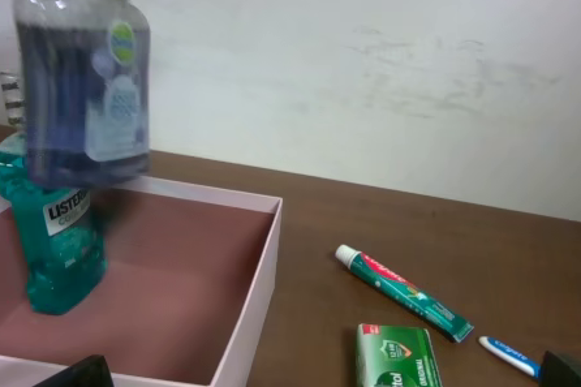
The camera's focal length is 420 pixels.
Suppose the arm on whichever side of the frame is closer handles the teal bottle at (x=63, y=245). Is that the left-side arm? Format: JSON
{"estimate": "yes"}
From the camera's view, which side of the gripper is the teal bottle at (x=63, y=245) on, right or left? Format: JSON
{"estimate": "left"}
Would the horizontal pixel coordinate of the centre be smaller than that of the mouthwash bottle at (x=82, y=29)? Format: JSON
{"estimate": "no"}
